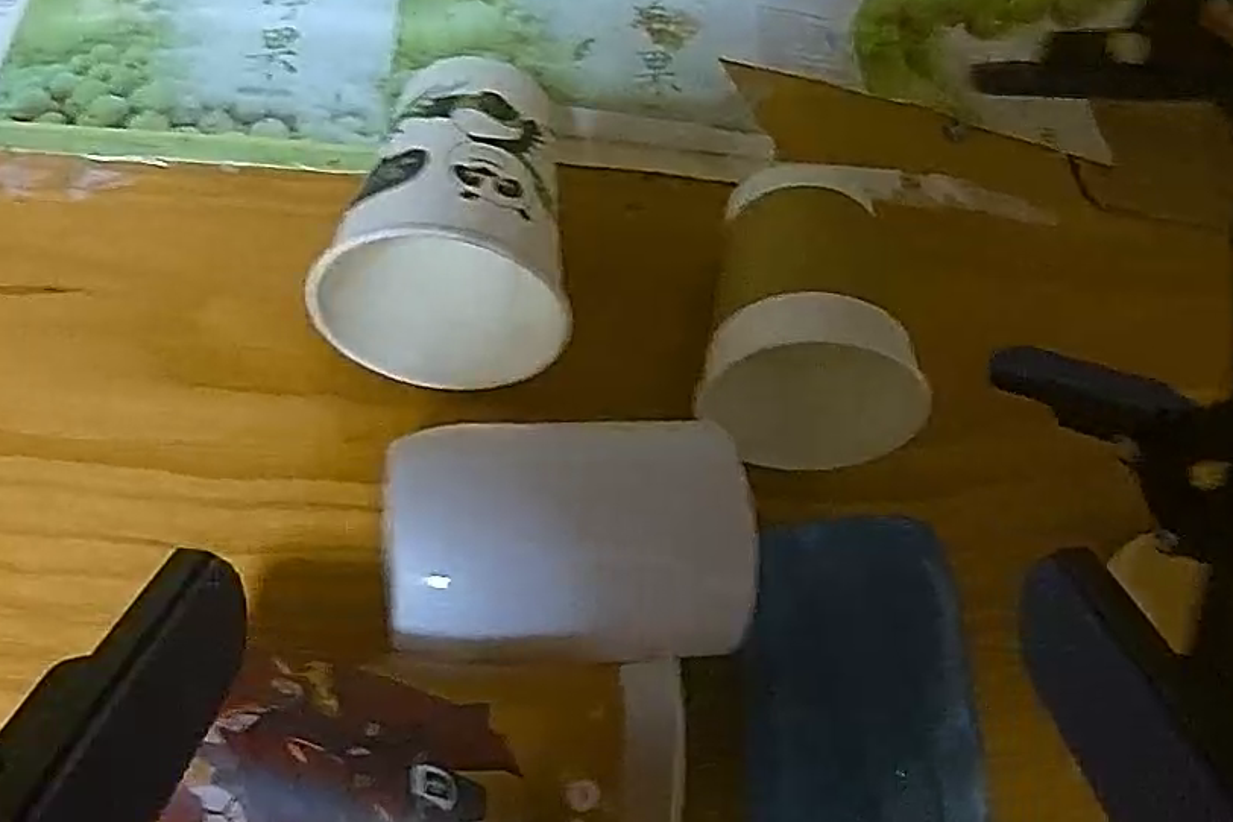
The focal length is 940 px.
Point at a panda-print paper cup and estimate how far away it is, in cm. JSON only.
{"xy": [456, 227], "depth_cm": 23.6}
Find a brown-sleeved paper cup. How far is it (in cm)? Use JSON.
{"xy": [813, 325], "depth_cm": 26.1}
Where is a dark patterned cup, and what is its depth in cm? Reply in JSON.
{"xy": [425, 812], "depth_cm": 16.2}
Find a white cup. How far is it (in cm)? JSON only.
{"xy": [570, 561], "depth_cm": 21.8}
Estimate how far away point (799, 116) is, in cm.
39.5
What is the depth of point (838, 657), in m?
0.227
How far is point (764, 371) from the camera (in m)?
0.273
